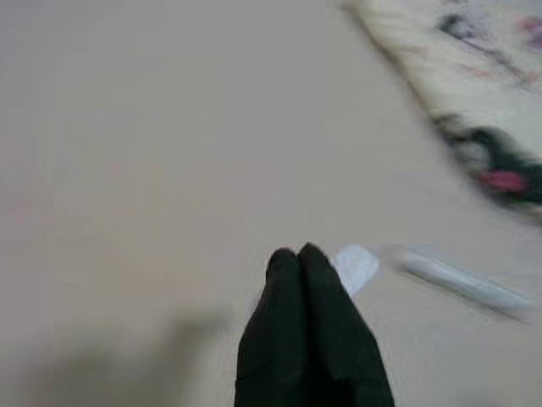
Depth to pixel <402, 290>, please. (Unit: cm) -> 33.1 centimetres
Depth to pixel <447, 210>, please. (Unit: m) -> 0.417 metres
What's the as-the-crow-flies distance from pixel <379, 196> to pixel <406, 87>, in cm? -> 24.7 centimetres
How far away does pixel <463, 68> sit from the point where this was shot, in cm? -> 56.5 centimetres
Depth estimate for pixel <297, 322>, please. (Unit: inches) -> 2.7 inches
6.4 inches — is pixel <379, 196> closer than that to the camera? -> no
